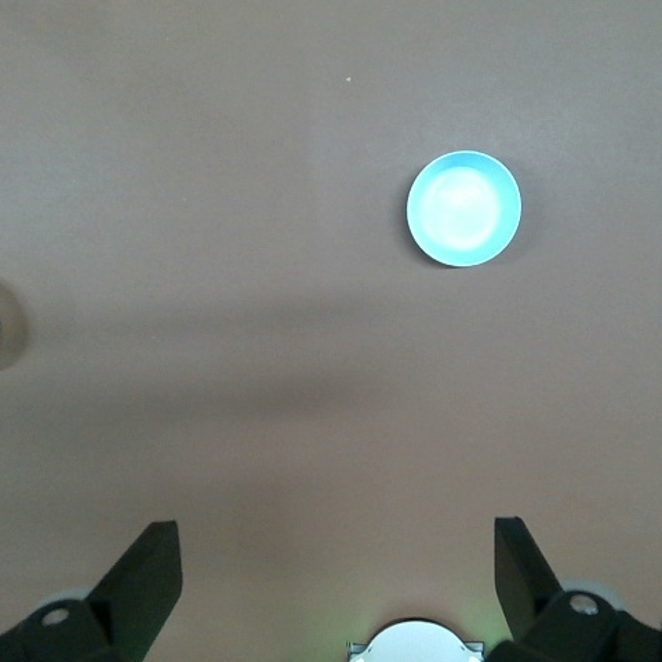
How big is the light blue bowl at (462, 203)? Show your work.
Physical size ≈ 12.4 cm
Opposite edges: (464, 151), (464, 265)
Size in the image = 265 − 151 = 114 px
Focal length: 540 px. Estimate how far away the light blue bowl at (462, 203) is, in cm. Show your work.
Depth = focal length × physical size ÷ size in the image = 540 × 12.4 ÷ 114 = 58.7 cm
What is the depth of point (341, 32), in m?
0.575
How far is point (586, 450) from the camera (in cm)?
66.6
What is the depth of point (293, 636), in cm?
74.5
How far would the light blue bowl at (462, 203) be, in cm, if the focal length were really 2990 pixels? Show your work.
Depth = focal length × physical size ÷ size in the image = 2990 × 12.4 ÷ 114 = 325.2 cm
